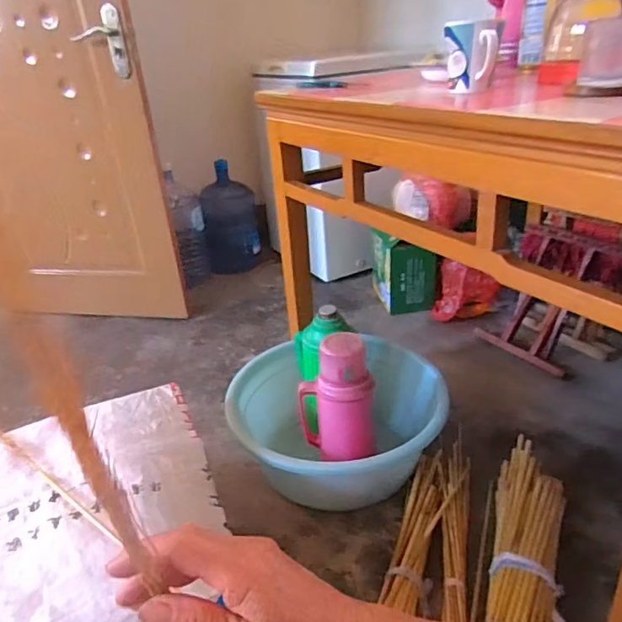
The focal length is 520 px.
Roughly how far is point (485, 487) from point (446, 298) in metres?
0.711

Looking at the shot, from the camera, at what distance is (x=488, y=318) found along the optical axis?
1623 mm

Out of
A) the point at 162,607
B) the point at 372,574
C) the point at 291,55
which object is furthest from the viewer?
the point at 291,55

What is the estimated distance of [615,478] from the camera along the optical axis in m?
0.953

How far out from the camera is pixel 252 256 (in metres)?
2.095

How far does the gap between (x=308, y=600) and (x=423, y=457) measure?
0.854m

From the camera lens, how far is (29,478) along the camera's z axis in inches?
32.57

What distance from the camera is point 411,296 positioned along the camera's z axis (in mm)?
1706

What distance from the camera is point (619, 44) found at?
2.166 ft

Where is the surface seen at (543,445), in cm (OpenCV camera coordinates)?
(49.1, 28.4, 110.3)

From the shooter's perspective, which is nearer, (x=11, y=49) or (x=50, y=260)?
(x=11, y=49)

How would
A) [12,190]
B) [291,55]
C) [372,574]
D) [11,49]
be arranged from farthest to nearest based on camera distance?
[291,55]
[12,190]
[11,49]
[372,574]

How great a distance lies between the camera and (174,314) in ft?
5.855

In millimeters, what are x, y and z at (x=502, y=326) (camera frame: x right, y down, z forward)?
(560, 46, 1523)

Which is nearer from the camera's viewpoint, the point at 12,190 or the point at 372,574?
the point at 372,574

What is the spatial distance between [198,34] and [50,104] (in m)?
0.618

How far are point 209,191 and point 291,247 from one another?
91.9cm

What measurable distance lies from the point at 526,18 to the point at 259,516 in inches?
43.25

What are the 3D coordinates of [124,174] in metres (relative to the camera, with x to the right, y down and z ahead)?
(-0.577, -0.421, 1.612)

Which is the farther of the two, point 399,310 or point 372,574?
point 399,310

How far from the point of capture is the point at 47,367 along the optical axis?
5.155 feet

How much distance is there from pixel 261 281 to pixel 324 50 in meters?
0.886

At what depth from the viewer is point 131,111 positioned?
59.81 inches
